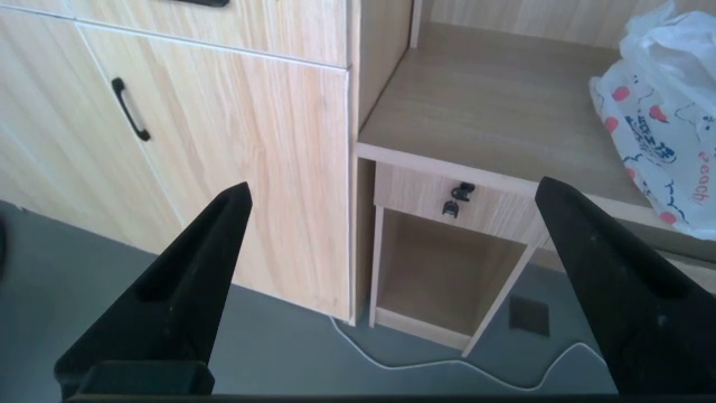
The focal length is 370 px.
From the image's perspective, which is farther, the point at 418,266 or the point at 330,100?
the point at 418,266

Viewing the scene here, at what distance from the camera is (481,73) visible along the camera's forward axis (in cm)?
70.6

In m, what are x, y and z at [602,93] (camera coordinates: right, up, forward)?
(0.372, 0.183, 0.574)

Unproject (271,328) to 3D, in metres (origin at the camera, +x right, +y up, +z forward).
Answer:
(-0.271, -0.351, 1.106)

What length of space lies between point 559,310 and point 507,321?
0.17 metres

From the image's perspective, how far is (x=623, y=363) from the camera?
3.49 inches

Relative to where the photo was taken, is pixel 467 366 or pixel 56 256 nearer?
pixel 467 366

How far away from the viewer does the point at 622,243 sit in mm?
95

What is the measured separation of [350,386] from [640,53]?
3.150ft

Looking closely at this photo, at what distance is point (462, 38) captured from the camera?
2.607ft

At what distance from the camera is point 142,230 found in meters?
1.04

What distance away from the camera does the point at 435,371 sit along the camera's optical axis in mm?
1055

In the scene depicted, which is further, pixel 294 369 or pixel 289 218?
pixel 294 369

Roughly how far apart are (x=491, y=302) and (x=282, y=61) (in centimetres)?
67.3

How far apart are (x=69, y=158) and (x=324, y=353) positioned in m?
0.82

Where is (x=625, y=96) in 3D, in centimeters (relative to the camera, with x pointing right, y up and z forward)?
(38.9, 16.9, 54.8)

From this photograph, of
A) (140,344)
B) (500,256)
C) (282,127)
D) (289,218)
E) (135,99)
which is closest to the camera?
(140,344)

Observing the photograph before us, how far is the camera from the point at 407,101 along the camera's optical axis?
638mm

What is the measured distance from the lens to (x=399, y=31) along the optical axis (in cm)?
65.8

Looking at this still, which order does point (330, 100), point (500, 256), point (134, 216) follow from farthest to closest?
point (134, 216) > point (500, 256) > point (330, 100)

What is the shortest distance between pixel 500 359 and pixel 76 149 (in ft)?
3.99

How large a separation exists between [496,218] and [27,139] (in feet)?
3.49

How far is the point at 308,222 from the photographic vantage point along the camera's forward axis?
2.465ft
